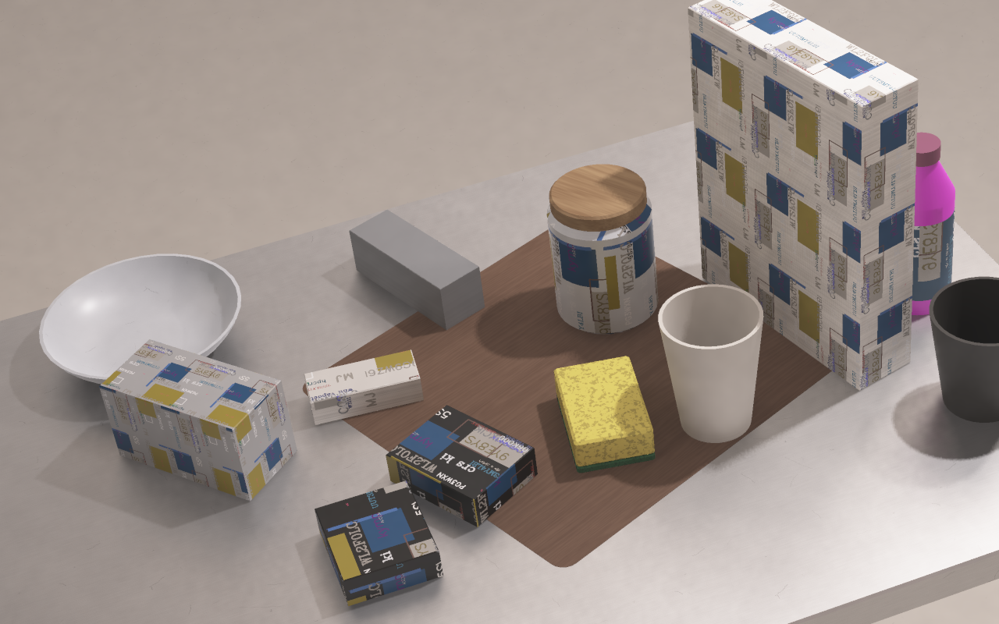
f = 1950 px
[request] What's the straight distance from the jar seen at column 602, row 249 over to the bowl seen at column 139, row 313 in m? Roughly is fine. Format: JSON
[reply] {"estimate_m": 0.4}
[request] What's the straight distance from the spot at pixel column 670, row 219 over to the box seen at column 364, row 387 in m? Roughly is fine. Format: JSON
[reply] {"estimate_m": 0.4}
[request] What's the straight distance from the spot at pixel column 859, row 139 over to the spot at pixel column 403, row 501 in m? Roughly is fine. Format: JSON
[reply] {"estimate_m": 0.4}
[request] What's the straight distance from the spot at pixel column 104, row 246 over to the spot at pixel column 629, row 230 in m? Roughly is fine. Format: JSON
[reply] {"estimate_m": 1.8}
